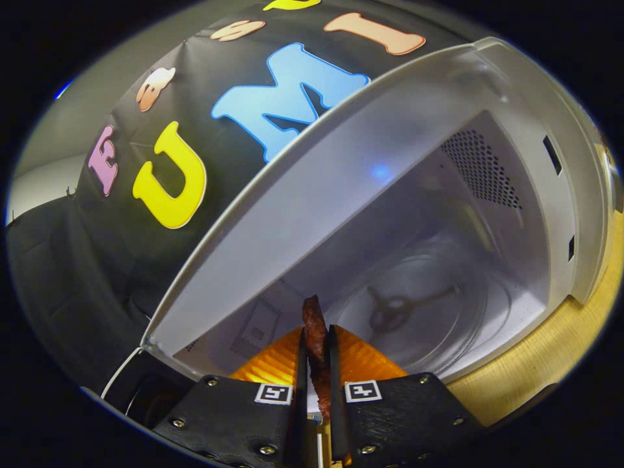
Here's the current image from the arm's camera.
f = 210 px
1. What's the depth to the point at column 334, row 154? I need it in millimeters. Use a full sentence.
Judging by eye, the point at column 334, row 154 is 62 millimeters from the camera.
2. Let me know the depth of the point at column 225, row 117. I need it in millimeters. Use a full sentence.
Along the camera's viewing axis, the point at column 225, row 117 is 431 millimeters out.
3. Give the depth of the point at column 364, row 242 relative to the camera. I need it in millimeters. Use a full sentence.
The camera sees the point at column 364, row 242 at a depth of 312 millimeters.
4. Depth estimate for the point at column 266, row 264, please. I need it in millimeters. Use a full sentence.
The range from the camera to the point at column 266, row 264 is 77 millimeters.
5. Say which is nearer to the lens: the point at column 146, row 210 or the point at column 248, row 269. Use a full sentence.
For the point at column 146, row 210 versus the point at column 248, row 269, closer to the camera is the point at column 248, row 269.
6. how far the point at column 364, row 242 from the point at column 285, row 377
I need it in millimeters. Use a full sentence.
Measured in 3D, the distance from the point at column 364, row 242 to the point at column 285, row 377 is 261 millimeters.
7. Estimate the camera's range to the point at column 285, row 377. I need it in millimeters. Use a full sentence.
The depth of the point at column 285, row 377 is 76 millimeters.
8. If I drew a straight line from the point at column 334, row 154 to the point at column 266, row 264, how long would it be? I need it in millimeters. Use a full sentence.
The real-world distance between the point at column 334, row 154 and the point at column 266, row 264 is approximately 50 millimeters.
